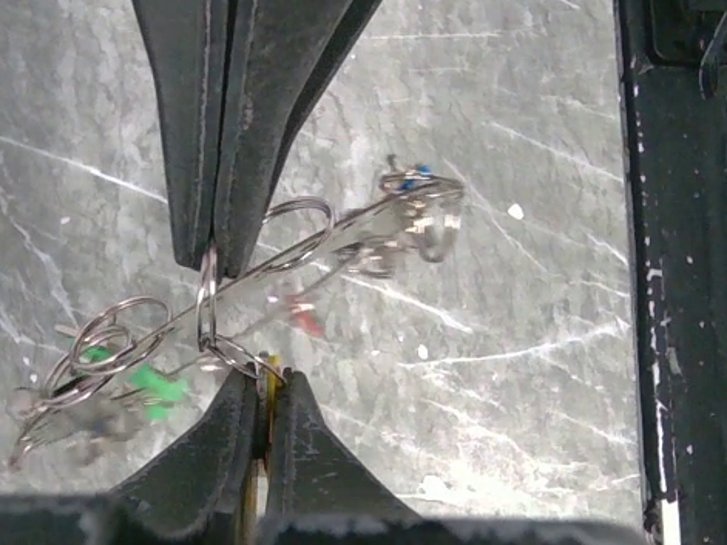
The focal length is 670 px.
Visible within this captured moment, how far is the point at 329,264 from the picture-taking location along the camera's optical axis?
1.317ft

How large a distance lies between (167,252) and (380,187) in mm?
135

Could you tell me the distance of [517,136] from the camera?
43.6cm

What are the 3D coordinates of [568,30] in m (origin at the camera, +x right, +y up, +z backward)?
(0.133, 0.157, -0.455)

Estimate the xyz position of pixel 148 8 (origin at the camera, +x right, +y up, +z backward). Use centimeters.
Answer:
(-2.8, 3.4, -8.5)

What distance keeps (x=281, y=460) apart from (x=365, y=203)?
328mm

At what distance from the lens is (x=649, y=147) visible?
0.45m

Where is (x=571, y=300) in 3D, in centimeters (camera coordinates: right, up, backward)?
(12.8, -1.8, -42.5)

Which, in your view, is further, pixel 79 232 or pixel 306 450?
pixel 79 232

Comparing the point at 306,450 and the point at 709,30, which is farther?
the point at 709,30

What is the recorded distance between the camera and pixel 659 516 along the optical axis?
412 mm

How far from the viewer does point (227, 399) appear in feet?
0.39

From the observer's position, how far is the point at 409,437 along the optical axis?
393 mm

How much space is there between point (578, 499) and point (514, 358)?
9.1 cm

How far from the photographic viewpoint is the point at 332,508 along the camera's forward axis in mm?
75

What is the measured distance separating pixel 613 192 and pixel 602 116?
0.05m

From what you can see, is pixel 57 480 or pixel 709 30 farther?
pixel 709 30

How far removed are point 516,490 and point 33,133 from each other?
358 millimetres

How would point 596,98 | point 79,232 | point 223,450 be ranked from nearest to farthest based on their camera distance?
point 223,450 < point 79,232 < point 596,98

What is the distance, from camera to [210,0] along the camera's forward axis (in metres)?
0.08

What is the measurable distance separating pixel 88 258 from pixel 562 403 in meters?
0.30

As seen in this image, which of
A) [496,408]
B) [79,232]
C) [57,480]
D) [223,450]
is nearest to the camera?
[223,450]

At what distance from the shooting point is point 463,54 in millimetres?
440
